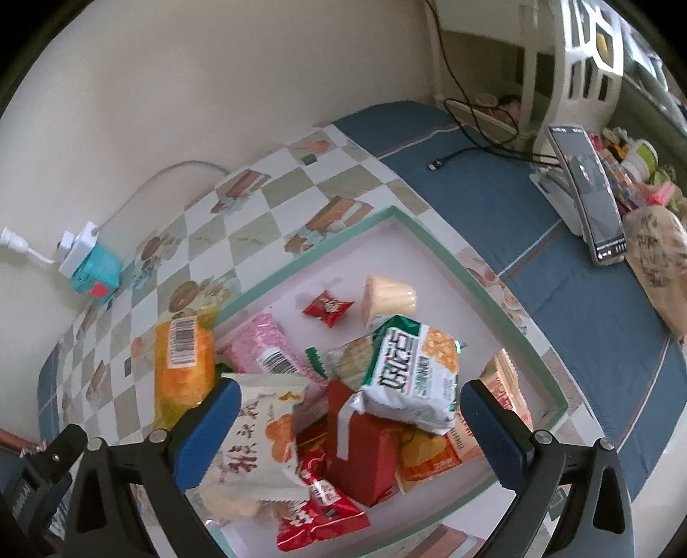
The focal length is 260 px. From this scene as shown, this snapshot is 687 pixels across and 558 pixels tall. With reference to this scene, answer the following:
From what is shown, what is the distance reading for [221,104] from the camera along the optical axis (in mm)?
283

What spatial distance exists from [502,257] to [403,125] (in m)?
0.278

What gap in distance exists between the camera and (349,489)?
0.438 feet

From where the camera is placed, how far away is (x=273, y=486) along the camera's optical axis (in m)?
0.119

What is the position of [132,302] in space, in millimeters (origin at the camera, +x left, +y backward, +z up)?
(331, -305, 1)

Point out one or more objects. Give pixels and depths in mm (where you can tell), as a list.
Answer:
- pink pack [262,351]: 181 mm
- green-and-white pack [411,373]: 133 mm
- brown bag [657,262]
- green-rimmed tray [430,241]: 211 mm
- orange pack [183,373]: 160 mm
- small red candy [328,307]: 209 mm

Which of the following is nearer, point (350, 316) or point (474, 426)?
point (474, 426)

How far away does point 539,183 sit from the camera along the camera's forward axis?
0.245 meters

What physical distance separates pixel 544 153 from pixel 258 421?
16.79 inches

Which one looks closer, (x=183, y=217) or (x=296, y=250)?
(x=296, y=250)

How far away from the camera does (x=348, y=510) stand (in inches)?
4.82

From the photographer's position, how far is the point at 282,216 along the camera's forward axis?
29.5 cm

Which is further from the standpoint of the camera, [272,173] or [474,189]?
[272,173]

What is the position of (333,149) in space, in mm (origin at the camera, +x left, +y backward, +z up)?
(21, -340, 225)

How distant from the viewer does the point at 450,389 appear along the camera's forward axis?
128 millimetres

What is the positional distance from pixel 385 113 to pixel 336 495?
0.521 meters

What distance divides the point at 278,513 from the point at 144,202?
47.2 centimetres

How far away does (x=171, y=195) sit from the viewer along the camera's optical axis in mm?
348
